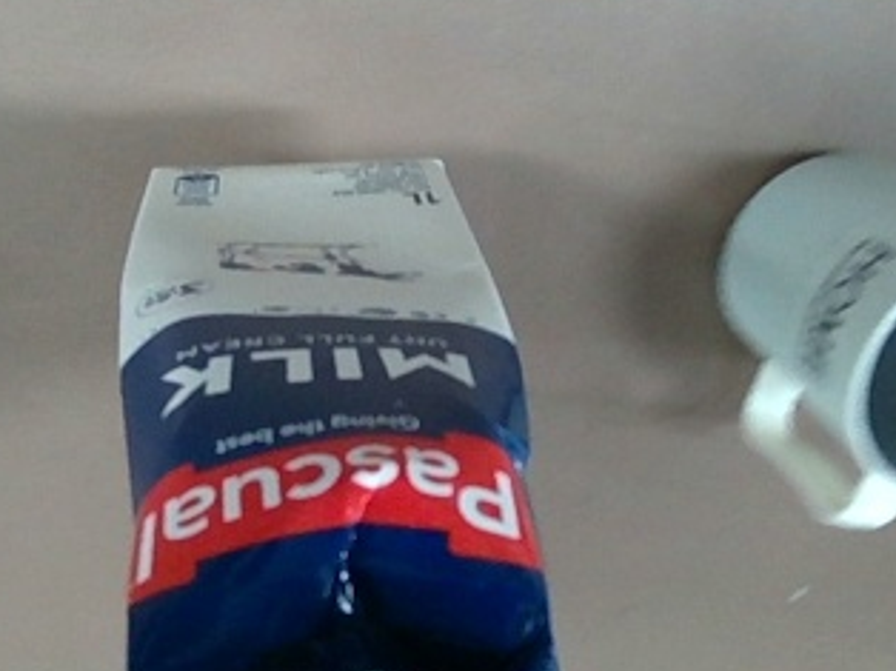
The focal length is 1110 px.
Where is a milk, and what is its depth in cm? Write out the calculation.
Position in the image: (321, 509)
Endpoints: (130, 617), (550, 602)
Apparent size = sqrt((550 - 130)^2 + (617 - 602)^2) = 420 px
Real size ≈ 4.7 cm
Depth = focal length * real size / apparent size = 1110 * 4.7 / 420 = 12.4 cm
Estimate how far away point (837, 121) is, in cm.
37.4
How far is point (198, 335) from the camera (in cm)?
16.2
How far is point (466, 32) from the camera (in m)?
0.34
